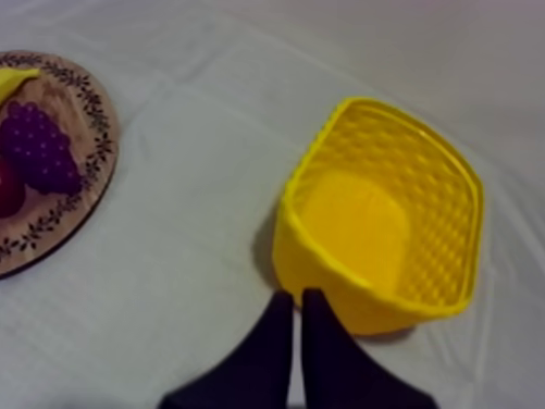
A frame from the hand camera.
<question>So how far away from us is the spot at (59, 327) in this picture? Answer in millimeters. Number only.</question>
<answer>304</answer>
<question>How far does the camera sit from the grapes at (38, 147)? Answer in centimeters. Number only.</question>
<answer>33.8</answer>
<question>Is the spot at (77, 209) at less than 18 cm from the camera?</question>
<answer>no</answer>
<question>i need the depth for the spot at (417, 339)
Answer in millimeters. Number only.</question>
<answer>399</answer>
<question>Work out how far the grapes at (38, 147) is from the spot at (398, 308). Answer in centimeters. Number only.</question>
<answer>33.1</answer>
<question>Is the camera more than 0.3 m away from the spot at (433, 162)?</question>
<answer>yes</answer>
